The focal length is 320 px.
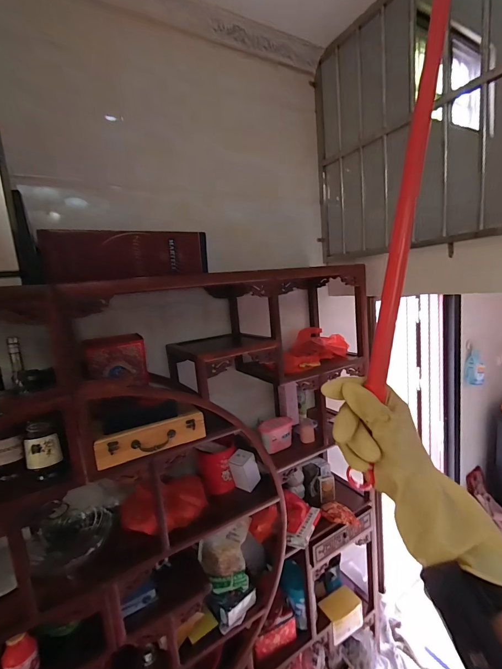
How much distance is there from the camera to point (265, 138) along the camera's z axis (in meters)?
1.667

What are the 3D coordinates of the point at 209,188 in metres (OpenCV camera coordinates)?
(-0.222, -0.781, 1.716)

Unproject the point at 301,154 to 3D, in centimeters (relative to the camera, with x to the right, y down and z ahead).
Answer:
(26.4, -93.8, 167.9)

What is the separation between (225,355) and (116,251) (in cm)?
45.4

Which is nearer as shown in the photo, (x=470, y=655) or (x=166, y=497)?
(x=470, y=655)

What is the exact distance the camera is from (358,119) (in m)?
1.329

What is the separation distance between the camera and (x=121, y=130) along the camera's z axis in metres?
1.431

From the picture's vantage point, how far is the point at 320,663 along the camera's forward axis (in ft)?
4.403

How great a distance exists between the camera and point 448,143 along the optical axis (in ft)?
3.436

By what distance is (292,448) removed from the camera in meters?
1.280

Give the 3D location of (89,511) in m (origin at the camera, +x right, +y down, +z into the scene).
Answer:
(-0.531, 0.582, 1.050)

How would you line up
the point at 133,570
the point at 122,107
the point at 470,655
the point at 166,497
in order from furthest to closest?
1. the point at 122,107
2. the point at 166,497
3. the point at 133,570
4. the point at 470,655

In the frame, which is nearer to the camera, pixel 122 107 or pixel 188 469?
pixel 188 469

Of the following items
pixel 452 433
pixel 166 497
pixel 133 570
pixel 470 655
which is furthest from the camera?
pixel 452 433

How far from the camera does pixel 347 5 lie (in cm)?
187.1

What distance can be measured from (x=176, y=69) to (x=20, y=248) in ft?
3.791

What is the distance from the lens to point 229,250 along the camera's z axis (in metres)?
1.845

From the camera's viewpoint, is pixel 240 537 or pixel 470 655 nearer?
pixel 470 655

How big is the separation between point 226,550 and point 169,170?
1.699 metres

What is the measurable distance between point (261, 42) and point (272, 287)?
109.8 centimetres

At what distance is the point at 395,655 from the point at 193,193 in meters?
2.631

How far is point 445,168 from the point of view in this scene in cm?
107.4

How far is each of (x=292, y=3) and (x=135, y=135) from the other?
4.480ft
